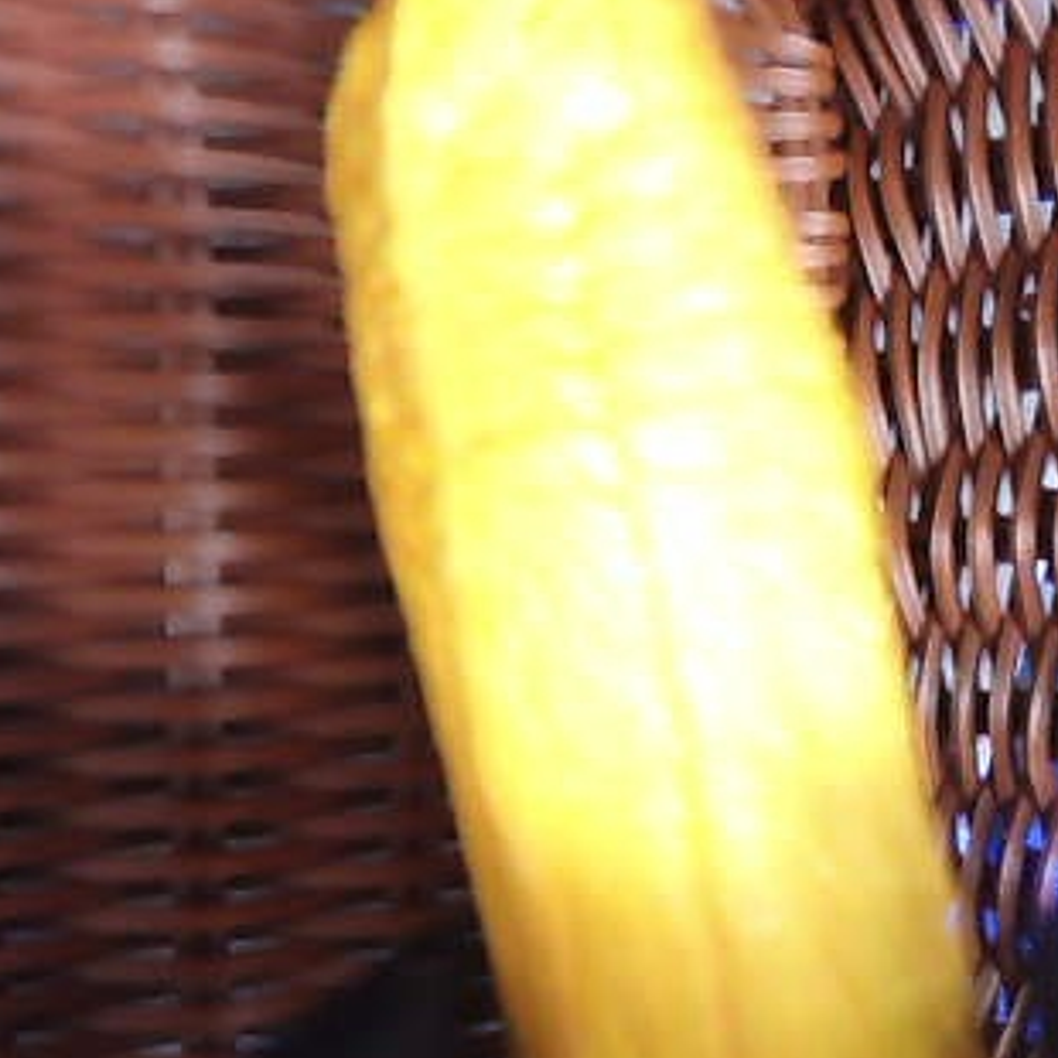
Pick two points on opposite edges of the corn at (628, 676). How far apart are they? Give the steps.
Actual size ≈ 3.7 cm
Edges: (432, 720), (896, 617)
Size in the image = √((896 − 432)² + (720 − 617)²) = 475 px
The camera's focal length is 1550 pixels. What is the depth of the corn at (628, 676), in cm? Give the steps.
Depth = focal length × actual size / size in the image = 1550 × 3.7 / 475 = 12.1 cm
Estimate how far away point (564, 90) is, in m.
0.117
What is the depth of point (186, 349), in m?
0.179
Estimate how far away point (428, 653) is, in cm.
11.8
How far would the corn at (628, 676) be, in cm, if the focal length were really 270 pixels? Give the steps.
Depth = focal length × actual size / size in the image = 270 × 3.7 / 475 = 2.1 cm
